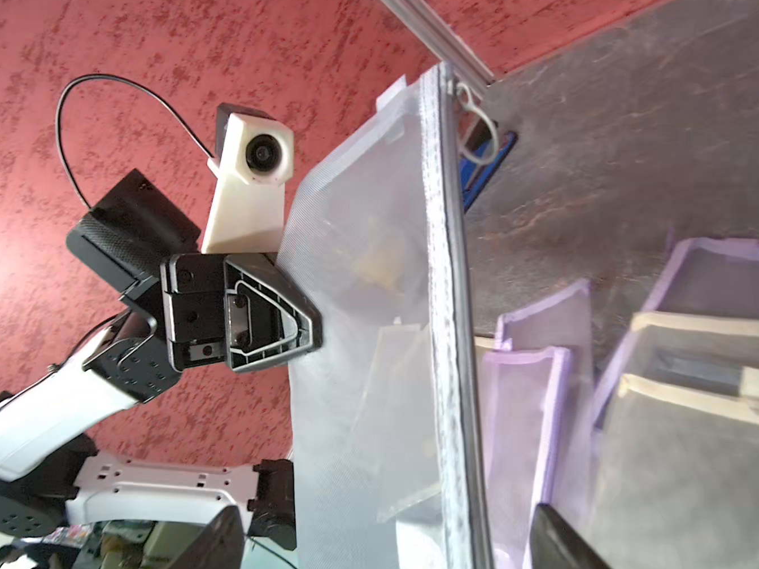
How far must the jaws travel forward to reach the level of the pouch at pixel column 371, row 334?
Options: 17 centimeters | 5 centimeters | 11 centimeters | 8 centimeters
8 centimeters

